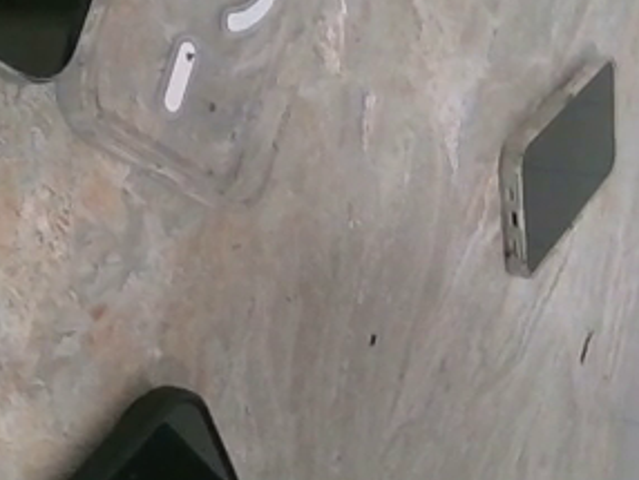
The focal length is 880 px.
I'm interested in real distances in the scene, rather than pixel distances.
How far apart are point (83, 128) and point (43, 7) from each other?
3.3cm

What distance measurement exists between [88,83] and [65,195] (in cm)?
2.7

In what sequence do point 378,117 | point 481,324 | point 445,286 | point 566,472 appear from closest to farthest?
point 378,117 → point 445,286 → point 481,324 → point 566,472

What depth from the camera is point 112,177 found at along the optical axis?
21.5cm

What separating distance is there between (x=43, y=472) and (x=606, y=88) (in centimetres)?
41.7

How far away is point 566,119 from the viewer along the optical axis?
0.472 m

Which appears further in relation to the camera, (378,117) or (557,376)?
(557,376)

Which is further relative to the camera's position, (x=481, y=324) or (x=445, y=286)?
(x=481, y=324)

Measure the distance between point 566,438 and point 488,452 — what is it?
0.145 meters

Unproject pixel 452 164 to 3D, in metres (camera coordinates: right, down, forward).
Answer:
(0.056, -0.033, 0.387)

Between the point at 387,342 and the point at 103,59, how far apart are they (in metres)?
0.187

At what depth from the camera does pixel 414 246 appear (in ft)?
1.196

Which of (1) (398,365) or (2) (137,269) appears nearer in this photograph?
(2) (137,269)

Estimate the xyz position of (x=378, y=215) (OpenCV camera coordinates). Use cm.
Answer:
(2.1, -0.9, 33.5)

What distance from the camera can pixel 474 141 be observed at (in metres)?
0.405

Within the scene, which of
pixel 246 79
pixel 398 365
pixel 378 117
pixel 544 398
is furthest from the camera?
pixel 544 398

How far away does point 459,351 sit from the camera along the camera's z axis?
0.420m

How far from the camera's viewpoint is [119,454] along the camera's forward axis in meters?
0.217

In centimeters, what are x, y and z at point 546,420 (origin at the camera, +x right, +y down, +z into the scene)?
(13.5, 10.9, 55.0)

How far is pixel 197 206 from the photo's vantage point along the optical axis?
245 millimetres

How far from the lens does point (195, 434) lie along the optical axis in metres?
0.238

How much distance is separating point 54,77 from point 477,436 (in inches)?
12.72

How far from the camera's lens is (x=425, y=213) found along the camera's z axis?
37.1 centimetres
